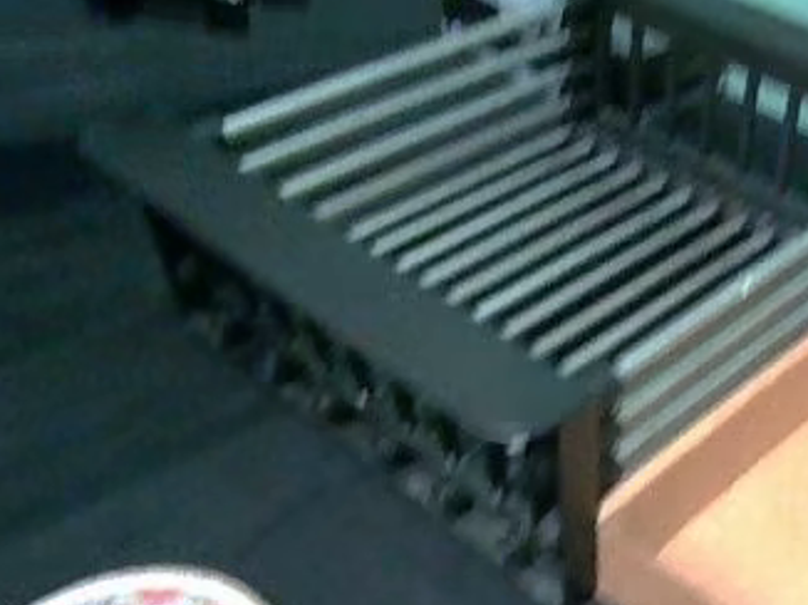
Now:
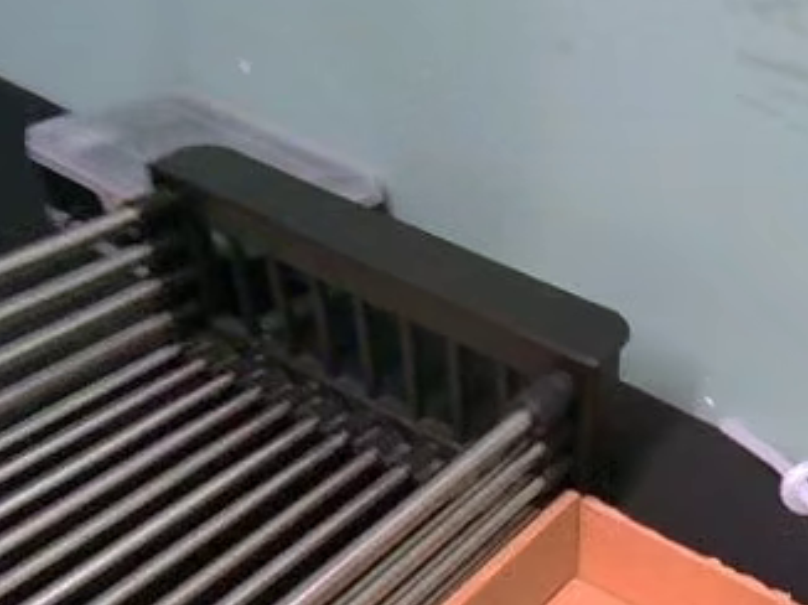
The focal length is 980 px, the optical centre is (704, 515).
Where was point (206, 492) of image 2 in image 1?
[611, 237]
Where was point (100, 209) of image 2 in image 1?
[498, 18]
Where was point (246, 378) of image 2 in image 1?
[628, 157]
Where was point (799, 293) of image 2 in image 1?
out of view
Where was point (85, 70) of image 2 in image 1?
out of view
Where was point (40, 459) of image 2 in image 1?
[477, 205]
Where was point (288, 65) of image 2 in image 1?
out of view
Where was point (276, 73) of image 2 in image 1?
out of view
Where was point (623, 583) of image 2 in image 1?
out of view
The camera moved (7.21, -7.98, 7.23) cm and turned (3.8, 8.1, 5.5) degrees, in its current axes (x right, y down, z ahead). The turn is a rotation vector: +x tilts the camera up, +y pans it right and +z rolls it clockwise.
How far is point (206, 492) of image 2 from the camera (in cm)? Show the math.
Same point in image 1: (611, 237)
Lens distortion: small
With the camera's turn undone = (611, 237) rotated by (-3.8, -8.1, -5.5) degrees = (448, 317)
Shift in x = 448 − 206 = 242 px
Pixels from centre = 448 − 704 = -256 px
Depth = (focal length × move right − pixels from centre × move ahead) / shift = (980 × 7.21 − (-256) × 7.23) / 242 = (7065.8 − (-1850.88)) / 242 = 8916.68 / 242 = 36.8 cm
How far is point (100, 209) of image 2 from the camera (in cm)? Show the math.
Same point in image 1: (498, 18)
Lens distortion: too large to triangulate
Depth ≈ 46.5 cm
